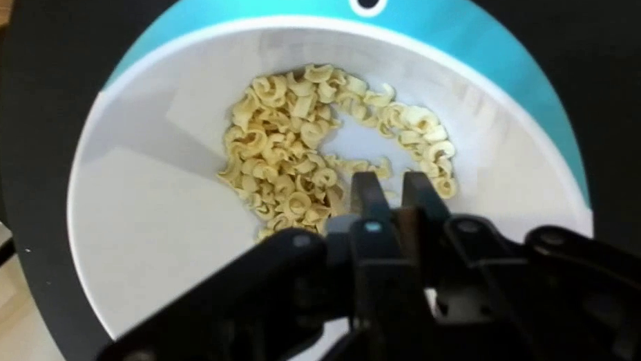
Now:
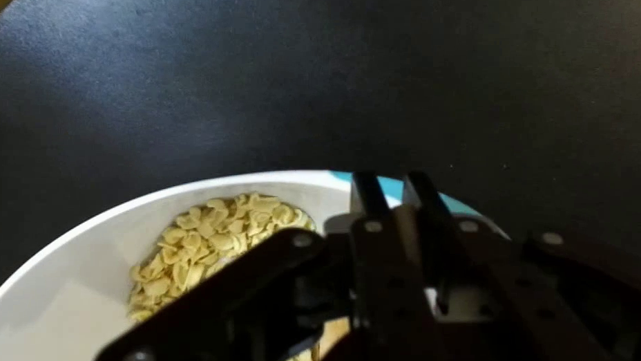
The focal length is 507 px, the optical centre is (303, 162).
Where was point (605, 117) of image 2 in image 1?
out of view
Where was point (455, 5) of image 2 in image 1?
out of view
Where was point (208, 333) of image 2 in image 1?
on the gripper
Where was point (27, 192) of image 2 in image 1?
out of view
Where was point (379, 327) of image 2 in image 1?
on the gripper
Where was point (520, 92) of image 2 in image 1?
out of view
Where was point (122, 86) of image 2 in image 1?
out of view
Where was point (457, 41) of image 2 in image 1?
out of view
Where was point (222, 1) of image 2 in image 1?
out of view
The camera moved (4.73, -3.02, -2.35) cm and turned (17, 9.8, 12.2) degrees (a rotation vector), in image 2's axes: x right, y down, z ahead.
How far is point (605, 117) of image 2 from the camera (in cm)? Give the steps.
In image 1: out of view, so can't triangulate
Depth: about 39.8 cm
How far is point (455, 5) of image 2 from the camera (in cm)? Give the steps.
In image 1: out of view, so can't triangulate
Depth: about 38.0 cm
